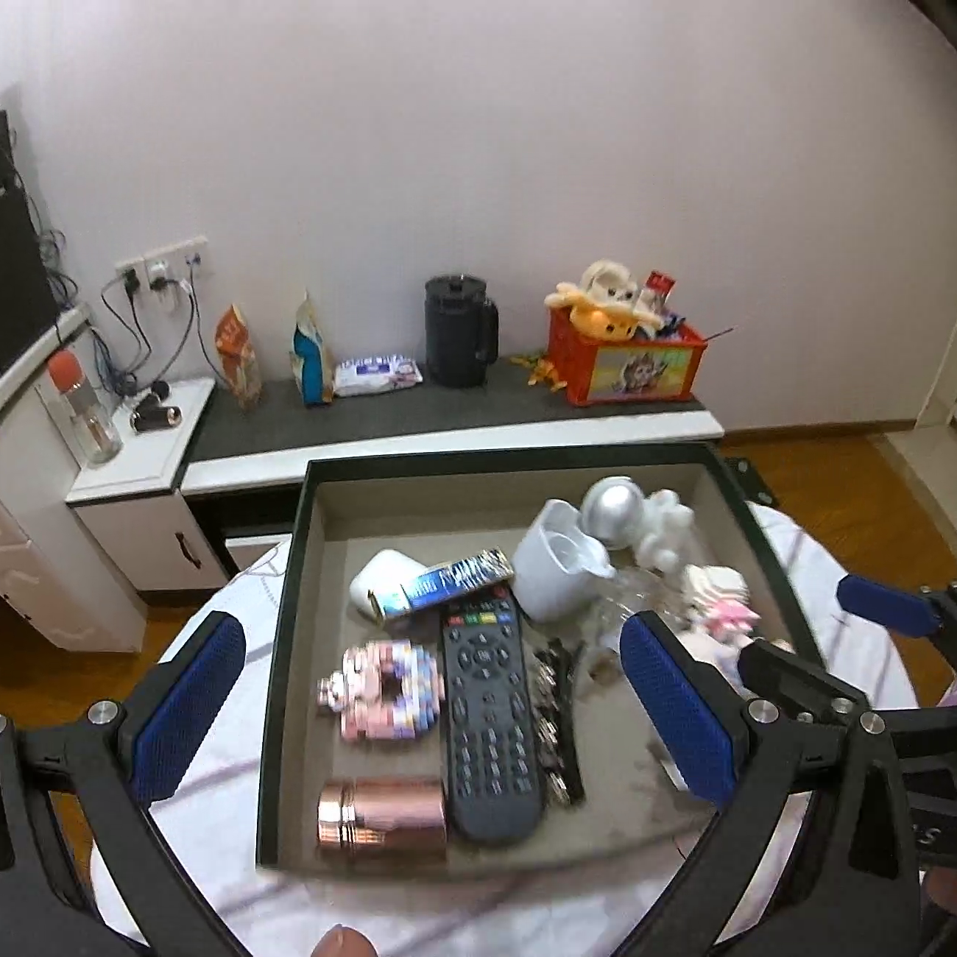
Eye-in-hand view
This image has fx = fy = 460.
The physical width of the black kettle at [461, 317] comes out to 6.0 inches.
The black kettle at [461, 317] and the black remote at [495, 785] are 33.1 inches apart.
Of the two, the black remote at [495, 785] and the black kettle at [461, 317], the one nearest the camera is the black remote.
